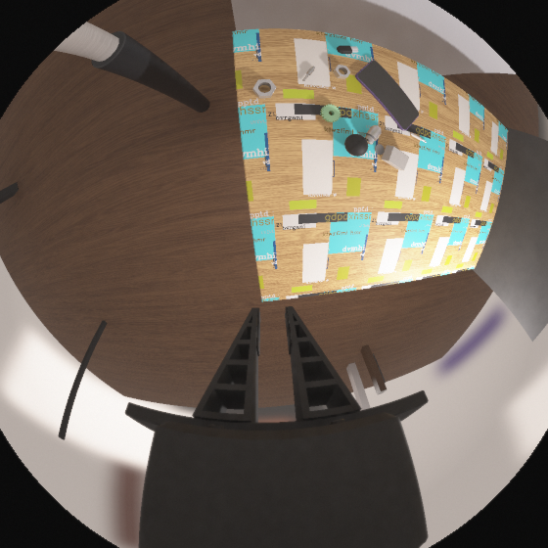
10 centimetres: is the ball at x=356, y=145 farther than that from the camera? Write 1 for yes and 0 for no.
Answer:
1
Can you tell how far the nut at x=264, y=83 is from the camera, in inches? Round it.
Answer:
About 8 inches from the camera.
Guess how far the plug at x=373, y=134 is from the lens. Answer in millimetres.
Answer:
The camera is 257 millimetres from the plug at x=373, y=134.
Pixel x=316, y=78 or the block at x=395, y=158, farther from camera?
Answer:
The block at x=395, y=158 is further away.
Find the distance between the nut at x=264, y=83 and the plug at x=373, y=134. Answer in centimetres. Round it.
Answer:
That's roughly 21 centimetres.
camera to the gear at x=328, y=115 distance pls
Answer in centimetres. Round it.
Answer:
It's 25 centimetres away.
